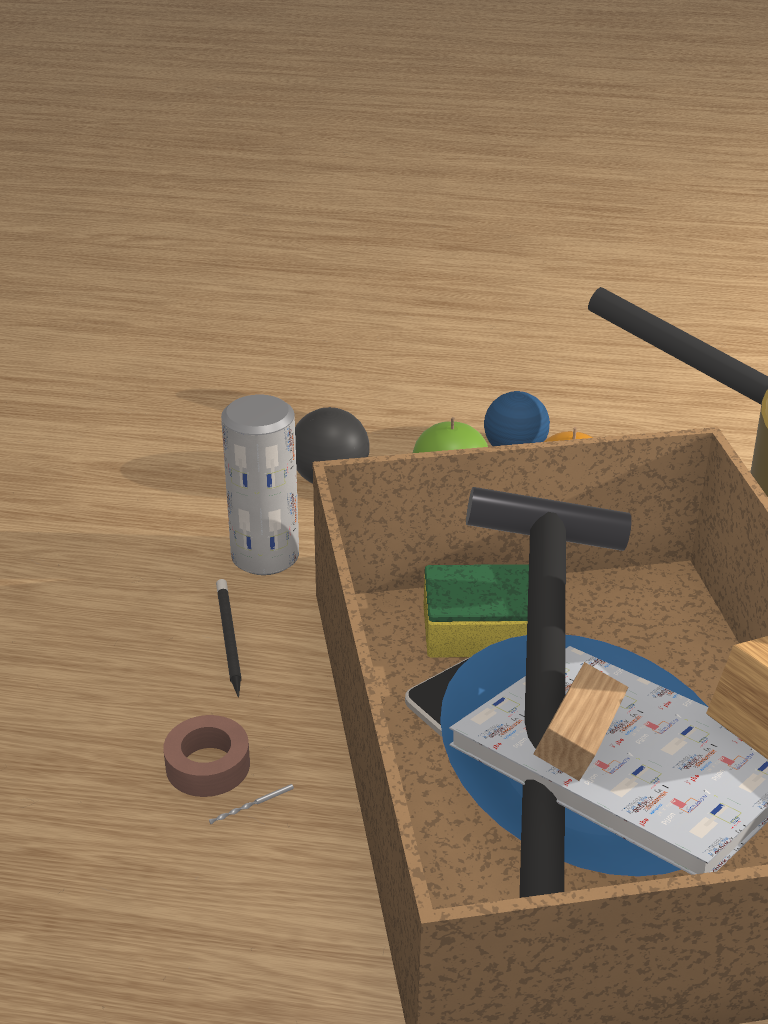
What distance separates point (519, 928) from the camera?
64.8 cm

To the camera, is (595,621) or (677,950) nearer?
(677,950)

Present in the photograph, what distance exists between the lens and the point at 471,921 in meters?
0.639

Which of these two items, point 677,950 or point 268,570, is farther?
point 268,570

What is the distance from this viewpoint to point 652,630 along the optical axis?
0.990 metres

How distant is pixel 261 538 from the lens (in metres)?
1.019

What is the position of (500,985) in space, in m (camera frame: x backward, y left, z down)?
(-0.672, -0.058, 0.234)

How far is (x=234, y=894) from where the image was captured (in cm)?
79.5

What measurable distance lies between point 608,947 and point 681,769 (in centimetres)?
13.9

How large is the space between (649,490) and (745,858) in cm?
29.9

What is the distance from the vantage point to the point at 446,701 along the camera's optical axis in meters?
0.850

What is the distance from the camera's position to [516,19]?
7.577 ft

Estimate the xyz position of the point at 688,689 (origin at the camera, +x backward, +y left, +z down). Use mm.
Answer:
(-903, -202, 118)

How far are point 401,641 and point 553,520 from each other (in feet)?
0.480

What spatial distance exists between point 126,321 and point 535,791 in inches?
31.07

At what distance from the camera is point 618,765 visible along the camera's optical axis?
0.780 metres

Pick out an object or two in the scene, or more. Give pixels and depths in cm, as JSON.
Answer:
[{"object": "hammer", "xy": [545, 647], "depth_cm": 84.5}]

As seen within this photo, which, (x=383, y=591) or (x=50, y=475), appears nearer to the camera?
(x=383, y=591)
